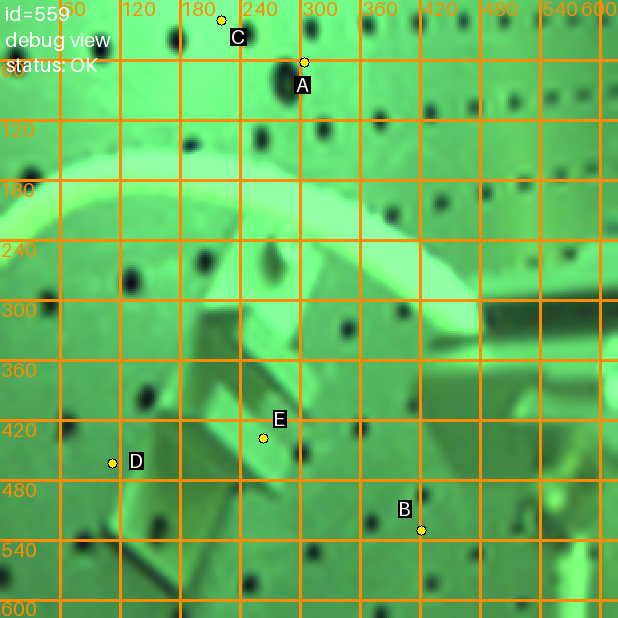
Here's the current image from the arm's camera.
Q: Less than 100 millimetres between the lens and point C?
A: no
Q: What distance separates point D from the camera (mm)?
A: 228 millimetres
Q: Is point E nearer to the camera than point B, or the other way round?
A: point E
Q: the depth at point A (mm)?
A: 269 millimetres
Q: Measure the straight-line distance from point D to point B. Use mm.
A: 118 millimetres
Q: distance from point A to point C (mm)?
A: 31 millimetres
